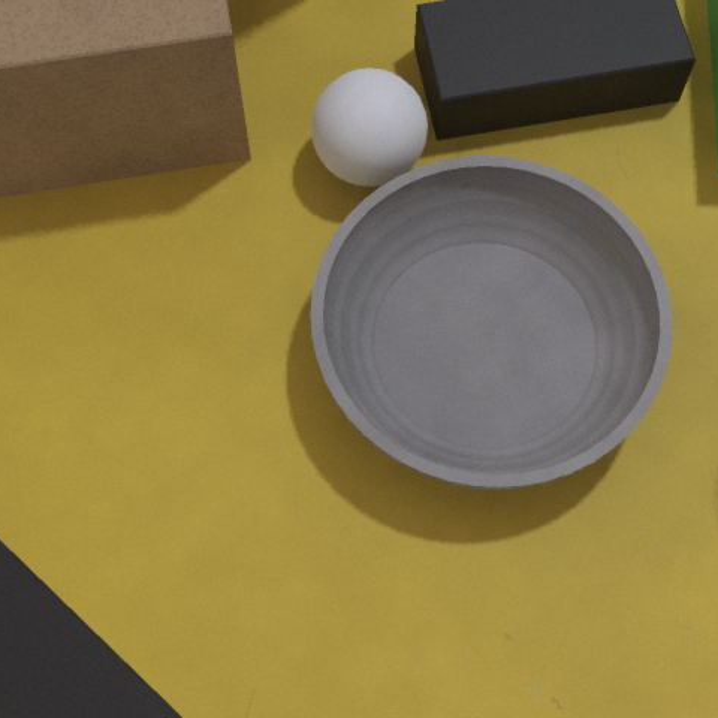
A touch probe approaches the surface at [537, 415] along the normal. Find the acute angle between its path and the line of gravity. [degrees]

0

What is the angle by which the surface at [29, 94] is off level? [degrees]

90

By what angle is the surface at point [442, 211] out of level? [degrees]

49

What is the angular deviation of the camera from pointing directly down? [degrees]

22

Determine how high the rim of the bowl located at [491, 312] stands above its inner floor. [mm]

26

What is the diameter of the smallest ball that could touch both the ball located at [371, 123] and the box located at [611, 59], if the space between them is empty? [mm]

6

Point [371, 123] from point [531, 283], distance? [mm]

82

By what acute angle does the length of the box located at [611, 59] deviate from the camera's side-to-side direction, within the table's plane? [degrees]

11

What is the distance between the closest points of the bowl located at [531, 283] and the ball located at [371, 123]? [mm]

7

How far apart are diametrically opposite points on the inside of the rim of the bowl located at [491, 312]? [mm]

114

